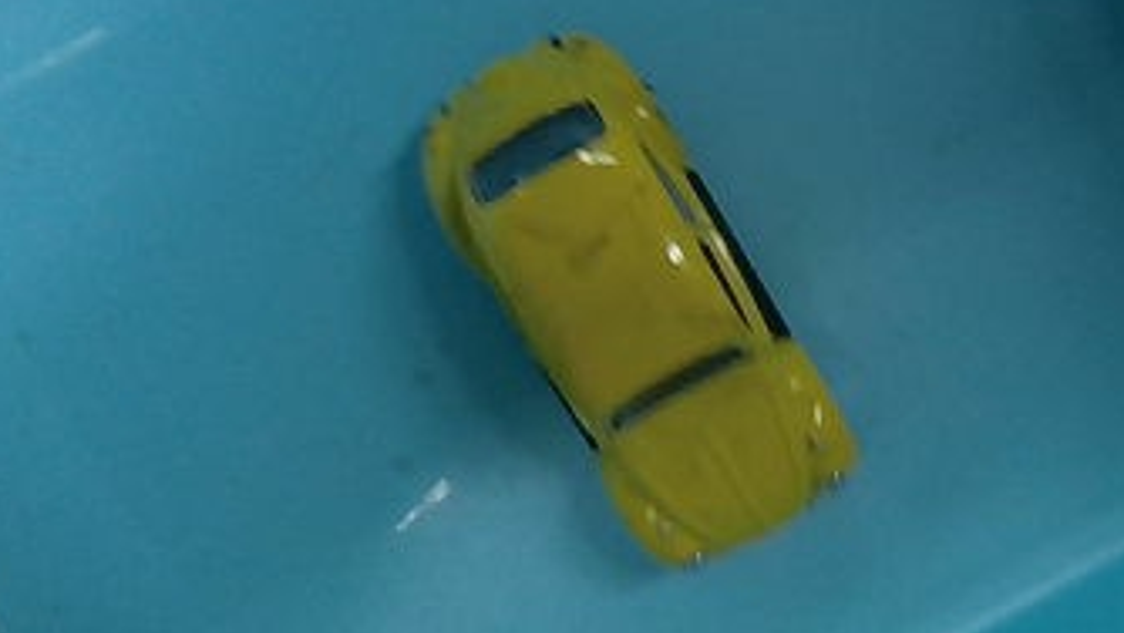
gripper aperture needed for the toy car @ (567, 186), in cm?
4 cm

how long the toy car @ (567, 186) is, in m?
0.10 m

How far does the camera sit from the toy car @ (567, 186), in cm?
28 cm

